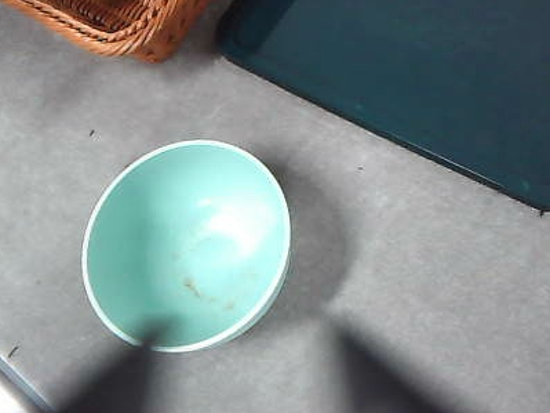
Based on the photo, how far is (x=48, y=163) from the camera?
0.444 metres

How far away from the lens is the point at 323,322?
0.355 meters

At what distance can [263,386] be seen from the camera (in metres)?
0.353

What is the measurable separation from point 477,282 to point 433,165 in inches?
2.91

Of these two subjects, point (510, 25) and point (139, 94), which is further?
point (139, 94)

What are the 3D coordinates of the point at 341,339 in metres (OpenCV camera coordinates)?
(0.036, 0.073, 0.349)

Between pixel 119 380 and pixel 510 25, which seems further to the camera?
pixel 510 25

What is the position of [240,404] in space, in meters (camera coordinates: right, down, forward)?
(-0.019, 0.110, 0.352)

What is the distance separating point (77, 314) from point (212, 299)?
9.2cm

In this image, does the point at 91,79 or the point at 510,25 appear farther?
the point at 91,79

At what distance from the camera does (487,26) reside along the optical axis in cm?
39.7

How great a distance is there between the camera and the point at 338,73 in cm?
41.0

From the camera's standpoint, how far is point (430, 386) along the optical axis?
1.094ft

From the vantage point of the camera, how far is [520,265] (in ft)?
1.130

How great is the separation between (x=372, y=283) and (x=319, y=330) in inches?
1.60

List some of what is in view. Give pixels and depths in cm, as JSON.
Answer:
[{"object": "dark flat tray", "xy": [454, 40], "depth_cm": 39.9}]

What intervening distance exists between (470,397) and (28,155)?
0.335m

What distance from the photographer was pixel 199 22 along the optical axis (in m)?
0.459
